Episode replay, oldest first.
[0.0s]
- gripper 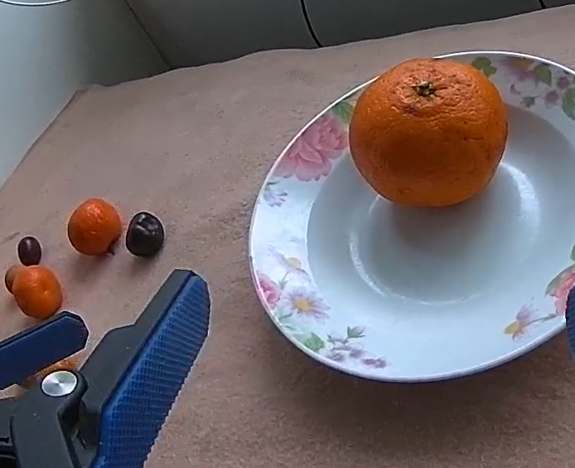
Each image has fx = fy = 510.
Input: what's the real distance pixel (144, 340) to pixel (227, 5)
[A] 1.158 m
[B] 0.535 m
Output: B
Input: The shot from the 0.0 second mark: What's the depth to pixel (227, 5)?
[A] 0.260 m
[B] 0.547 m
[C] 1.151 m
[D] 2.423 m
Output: B
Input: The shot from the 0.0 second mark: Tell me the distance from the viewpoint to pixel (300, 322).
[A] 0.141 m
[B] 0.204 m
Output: B
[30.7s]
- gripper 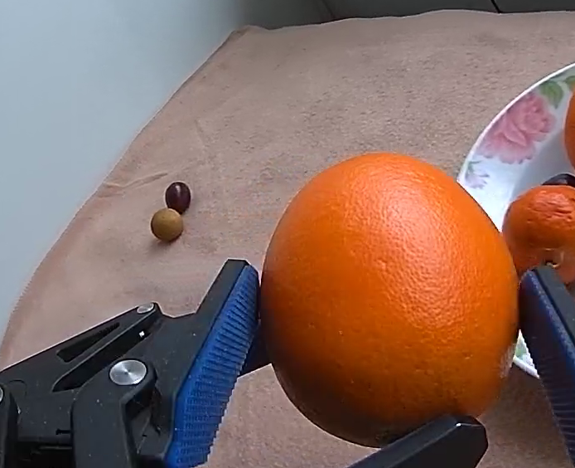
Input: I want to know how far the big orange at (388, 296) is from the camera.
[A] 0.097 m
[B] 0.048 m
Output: A
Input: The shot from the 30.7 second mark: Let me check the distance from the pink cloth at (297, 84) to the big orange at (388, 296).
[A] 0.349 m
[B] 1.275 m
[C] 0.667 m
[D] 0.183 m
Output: A
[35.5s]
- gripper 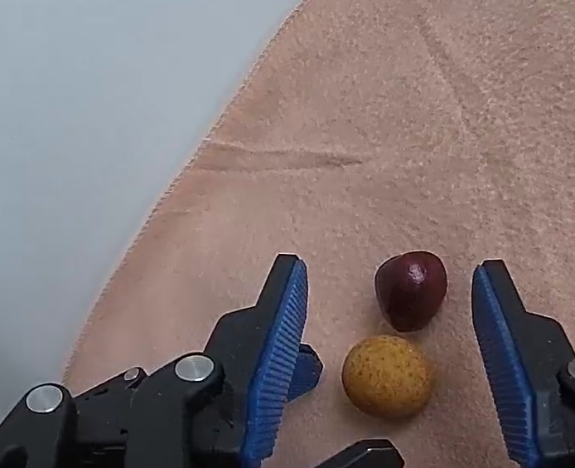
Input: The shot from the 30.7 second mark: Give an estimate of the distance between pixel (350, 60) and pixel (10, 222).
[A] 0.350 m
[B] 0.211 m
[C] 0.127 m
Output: A
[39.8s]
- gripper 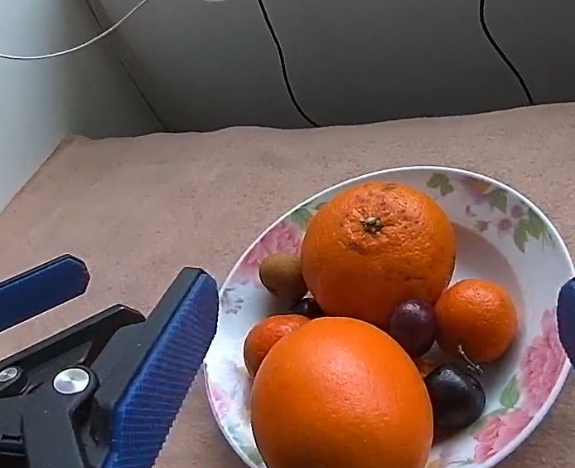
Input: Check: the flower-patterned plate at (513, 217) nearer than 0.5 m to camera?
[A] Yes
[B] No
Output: A
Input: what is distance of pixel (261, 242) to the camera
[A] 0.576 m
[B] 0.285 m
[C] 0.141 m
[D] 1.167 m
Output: B
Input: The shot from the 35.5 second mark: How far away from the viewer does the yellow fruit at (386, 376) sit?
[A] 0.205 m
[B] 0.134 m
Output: B
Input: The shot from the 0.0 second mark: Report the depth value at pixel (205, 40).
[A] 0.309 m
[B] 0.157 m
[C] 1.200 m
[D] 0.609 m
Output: D
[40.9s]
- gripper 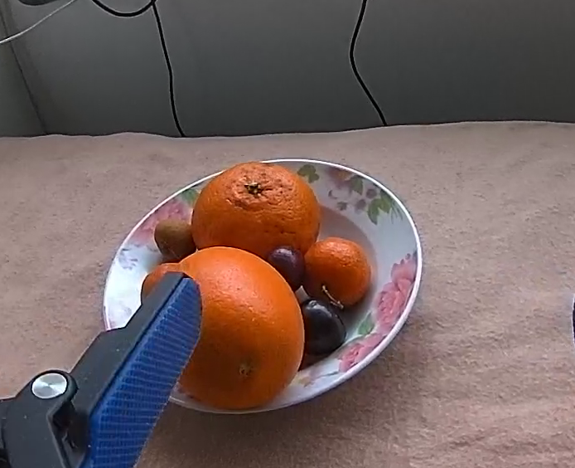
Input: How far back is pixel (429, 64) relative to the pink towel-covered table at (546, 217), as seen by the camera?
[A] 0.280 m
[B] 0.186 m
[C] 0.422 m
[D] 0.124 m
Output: B
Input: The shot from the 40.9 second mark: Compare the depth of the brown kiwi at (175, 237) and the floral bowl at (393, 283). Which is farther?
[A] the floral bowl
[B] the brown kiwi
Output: B
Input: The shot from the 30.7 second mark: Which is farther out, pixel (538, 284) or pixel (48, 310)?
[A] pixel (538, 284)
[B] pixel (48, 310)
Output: B
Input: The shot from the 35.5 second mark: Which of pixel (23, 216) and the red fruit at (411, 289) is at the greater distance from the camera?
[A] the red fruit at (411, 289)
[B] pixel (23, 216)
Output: B
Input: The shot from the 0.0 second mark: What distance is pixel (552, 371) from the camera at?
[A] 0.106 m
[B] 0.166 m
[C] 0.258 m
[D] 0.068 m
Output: B
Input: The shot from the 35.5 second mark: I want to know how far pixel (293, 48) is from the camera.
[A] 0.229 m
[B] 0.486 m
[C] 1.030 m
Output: A
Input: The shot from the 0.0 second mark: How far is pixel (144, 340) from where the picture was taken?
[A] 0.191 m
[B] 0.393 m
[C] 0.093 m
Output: C
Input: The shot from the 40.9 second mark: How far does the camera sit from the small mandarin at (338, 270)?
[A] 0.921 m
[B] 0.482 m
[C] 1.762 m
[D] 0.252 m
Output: D
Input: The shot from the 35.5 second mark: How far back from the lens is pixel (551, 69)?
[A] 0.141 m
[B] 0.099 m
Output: A
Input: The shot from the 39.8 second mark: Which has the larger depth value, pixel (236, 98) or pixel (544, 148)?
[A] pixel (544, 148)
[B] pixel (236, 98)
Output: B
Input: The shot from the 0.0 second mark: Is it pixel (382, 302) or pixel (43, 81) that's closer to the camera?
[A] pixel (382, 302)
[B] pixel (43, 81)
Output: A
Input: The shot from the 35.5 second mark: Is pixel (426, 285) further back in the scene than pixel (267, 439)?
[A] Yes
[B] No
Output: A
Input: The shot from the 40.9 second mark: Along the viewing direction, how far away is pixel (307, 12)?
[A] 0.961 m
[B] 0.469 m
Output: B
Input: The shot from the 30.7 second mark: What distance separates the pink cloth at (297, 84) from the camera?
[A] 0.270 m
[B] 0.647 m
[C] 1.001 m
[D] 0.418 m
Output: D
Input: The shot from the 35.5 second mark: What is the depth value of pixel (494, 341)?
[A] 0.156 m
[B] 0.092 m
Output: B
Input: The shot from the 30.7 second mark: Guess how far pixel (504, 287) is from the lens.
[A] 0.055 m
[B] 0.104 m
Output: B
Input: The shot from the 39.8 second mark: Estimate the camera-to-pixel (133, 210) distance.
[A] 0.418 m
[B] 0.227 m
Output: A
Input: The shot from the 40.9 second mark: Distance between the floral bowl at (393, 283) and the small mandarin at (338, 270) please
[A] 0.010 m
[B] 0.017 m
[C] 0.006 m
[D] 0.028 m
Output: D
